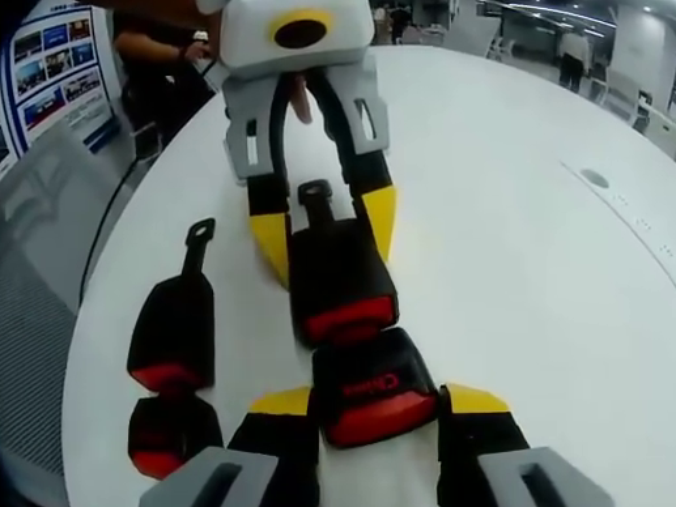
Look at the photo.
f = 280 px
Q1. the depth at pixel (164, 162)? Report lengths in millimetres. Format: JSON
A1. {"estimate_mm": 413}

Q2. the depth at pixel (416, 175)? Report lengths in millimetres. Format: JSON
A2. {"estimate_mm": 243}

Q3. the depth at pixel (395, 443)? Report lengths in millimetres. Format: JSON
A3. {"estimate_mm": 100}

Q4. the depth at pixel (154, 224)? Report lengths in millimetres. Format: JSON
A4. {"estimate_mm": 264}

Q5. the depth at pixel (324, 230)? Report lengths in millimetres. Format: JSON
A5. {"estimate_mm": 167}

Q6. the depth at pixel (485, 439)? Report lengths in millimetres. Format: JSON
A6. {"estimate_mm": 58}

